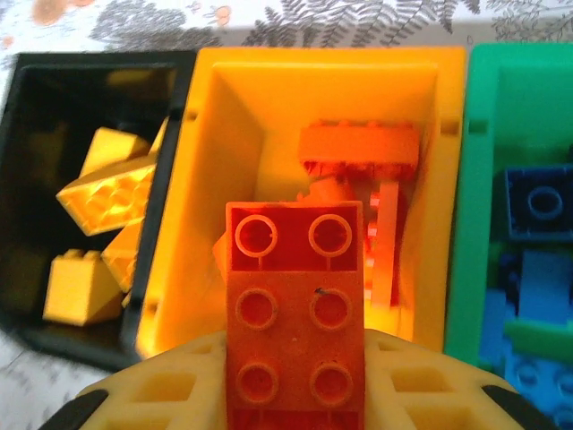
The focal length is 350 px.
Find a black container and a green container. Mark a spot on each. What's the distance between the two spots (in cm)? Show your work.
Black container: pixel (63, 98), depth ≈ 22.0 cm
Green container: pixel (517, 123), depth ≈ 16.8 cm
Gap across the image ≈ 25.6 cm
Depth gap = 22.0 - 16.8 = 5.2 cm
Total distance = √(gap across the image² + depth gap²) = √(25.6² + 5.2²) = 26.1 cm
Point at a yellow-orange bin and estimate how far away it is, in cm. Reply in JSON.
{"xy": [253, 98], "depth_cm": 18.3}
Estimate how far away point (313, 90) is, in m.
0.168
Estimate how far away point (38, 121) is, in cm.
20.8
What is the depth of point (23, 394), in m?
0.255
